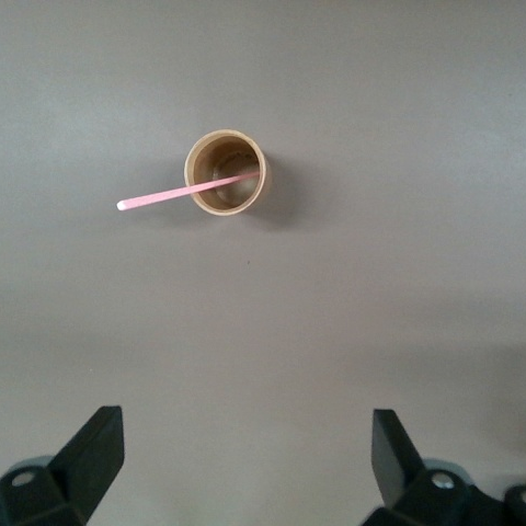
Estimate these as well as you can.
how much do we translate the arm in the plane at right angles to the fingers to target the tan cup seen at <225, 153>
A rough figure will do. 2in left; 6in up
Would a move to the left bring the gripper in line with the pale pink chopstick seen at <147, 199>? Yes
How much up-down offset separates the pale pink chopstick seen at <147, 199> from the TCP's approach line in the tool frame? A rough figure will do. 4in up
Would the pale pink chopstick seen at <147, 199> remain out ahead of the end effector after it moves 6in forward? Yes
How far must I push the gripper forward so the fingertips line up with the tan cup seen at <225, 153>? A rough figure will do. 13in
